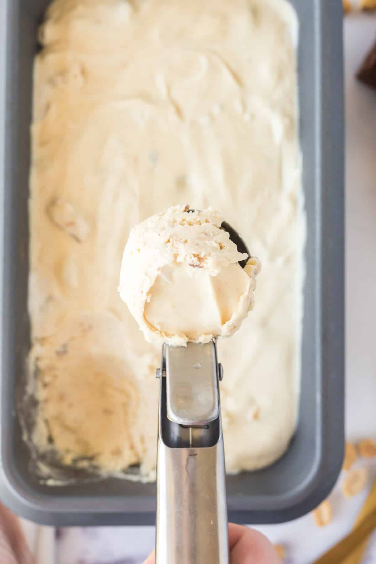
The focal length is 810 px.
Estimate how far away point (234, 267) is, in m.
0.33
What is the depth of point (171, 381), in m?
0.32
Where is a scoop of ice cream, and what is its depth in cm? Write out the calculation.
Location: (185, 278)
Opposite edges: (146, 219), (226, 335)
Size in pixels = √((226 − 146)² + (335 − 219)²) = 141 px
Real size ≈ 5.8 cm
Distance from the camera = focal length × real size ÷ size in pixels = 810 × 5.8 ÷ 141 = 33.3 cm
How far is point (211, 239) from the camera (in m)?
0.33
